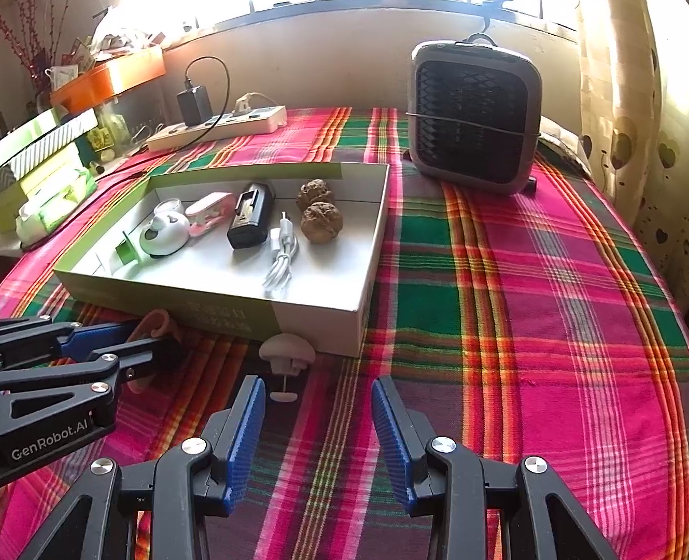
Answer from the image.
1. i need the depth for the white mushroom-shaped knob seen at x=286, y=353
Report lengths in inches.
From the viewpoint of this photo, the white mushroom-shaped knob seen at x=286, y=353 is 5.3 in away.
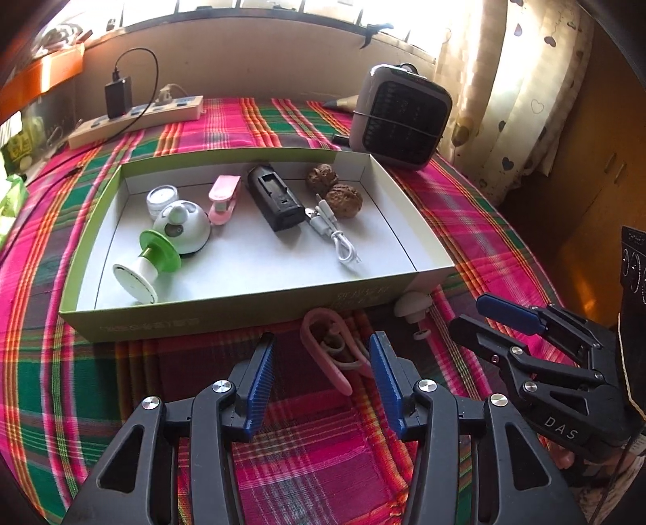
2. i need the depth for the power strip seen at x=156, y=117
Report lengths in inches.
From the viewpoint of this photo, the power strip seen at x=156, y=117 is 10.2 in away.
